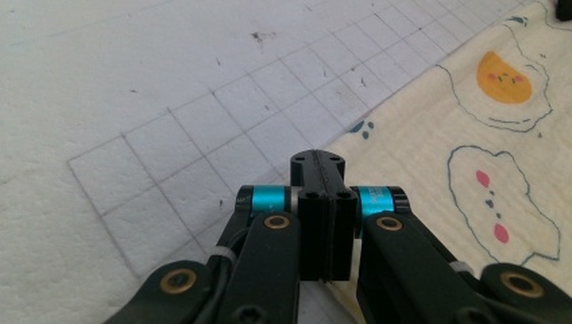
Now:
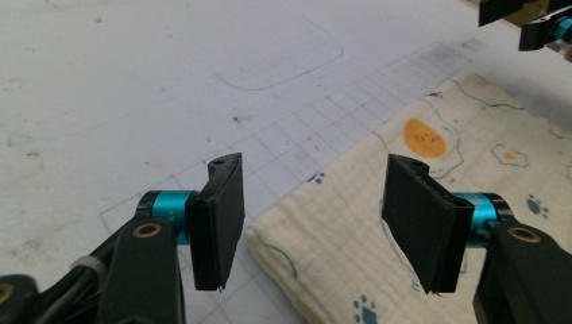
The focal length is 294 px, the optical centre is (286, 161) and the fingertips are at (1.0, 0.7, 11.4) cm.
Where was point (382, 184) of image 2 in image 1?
[449, 137]
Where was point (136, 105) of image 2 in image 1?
[117, 8]
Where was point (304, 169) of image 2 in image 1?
[347, 110]
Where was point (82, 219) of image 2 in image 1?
[41, 168]
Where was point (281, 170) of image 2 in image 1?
[317, 110]
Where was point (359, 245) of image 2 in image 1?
[421, 217]
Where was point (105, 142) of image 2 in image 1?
[73, 58]
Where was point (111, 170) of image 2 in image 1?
[82, 100]
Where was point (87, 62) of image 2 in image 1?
out of view
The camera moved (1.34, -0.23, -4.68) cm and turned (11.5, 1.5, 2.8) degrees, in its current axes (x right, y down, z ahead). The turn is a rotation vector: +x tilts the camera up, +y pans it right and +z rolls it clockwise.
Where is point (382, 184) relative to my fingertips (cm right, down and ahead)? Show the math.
In image 1: (449, 137)
Lens distortion: small
Corrected for the turn = (449, 137) rotated by (-11.5, -1.5, -2.8) degrees = (439, 188)
Shift in x = 439 - 382 = 57 px
Pixels from centre = 439 - 286 = 153 px
Depth = (focal length * move right - pixels from centre * move ahead) / shift = (294 * 1.34 - 153 * (-4.68)) / 57 = (393.96 - (-716.04)) / 57 = 1110 / 57 = 19.5 cm
Right of the camera = (x - centre x) * depth / focal length = (382 - 286) * 19.5 / 294 = 6.4 cm
Down from the camera = (y - centre y) * depth / focal length = (184 - 161) * 19.5 / 294 = 1.5 cm
From the fingertips = (right, down, depth) - fingertips = (6.4, 1.5, 19.5) - (1.0, 0.7, 11.4) = (5.4, 0.8, 8.1) cm
Between the fingers? no
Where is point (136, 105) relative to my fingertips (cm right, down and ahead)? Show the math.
In image 1: (117, 8)
Lens distortion: small
Corrected for the turn = (117, 8) rotated by (-11.5, -1.5, -2.8) degrees = (114, 83)
Shift in x = 114 - 136 = -22 px
Pixels from centre = 114 - 286 = -172 px
Depth = (focal length * move right - pixels from centre * move ahead) / shift = (294 * 1.34 - (-172) * (-4.68)) / (-22) = (393.96 - 804.96) / (-22) = -411 / (-22) = 18.7 cm
Right of the camera = (x - centre x) * depth / focal length = (136 - 286) * 18.7 / 294 = -9.5 cm
Down from the camera = (y - centre y) * depth / focal length = (105 - 161) * 18.7 / 294 = -3.6 cm
From the fingertips = (right, down, depth) - fingertips = (-9.5, -3.6, 18.7) - (1.0, 0.7, 11.4) = (-10.5, -4.3, 7.3) cm
Between the fingers? no
